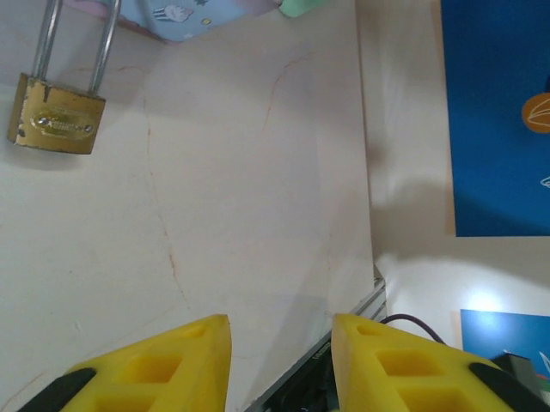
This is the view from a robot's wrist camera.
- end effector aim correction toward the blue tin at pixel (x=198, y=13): 4.2 centimetres left, then 8.6 centimetres up
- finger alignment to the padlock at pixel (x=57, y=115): 8.6 centimetres left, then 4.7 centimetres up
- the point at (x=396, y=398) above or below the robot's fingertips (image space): below
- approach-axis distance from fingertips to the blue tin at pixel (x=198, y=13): 12.7 centimetres
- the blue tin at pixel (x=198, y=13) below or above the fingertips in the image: above
